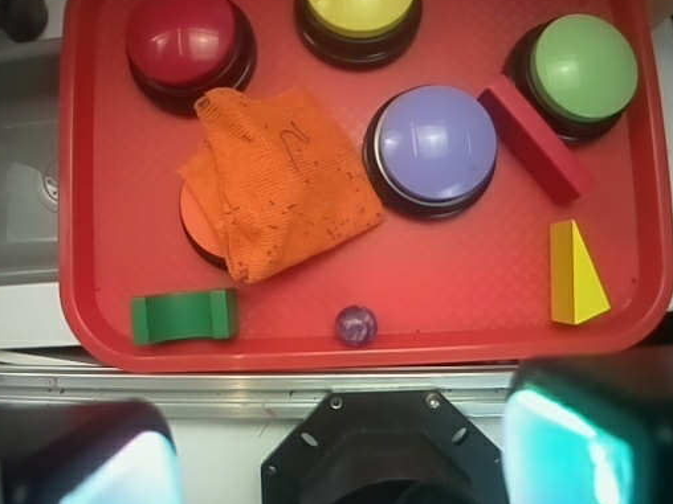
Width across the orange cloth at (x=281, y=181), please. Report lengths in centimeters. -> About 10.1 cm.
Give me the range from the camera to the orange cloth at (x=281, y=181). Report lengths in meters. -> Estimated at 0.240 m.
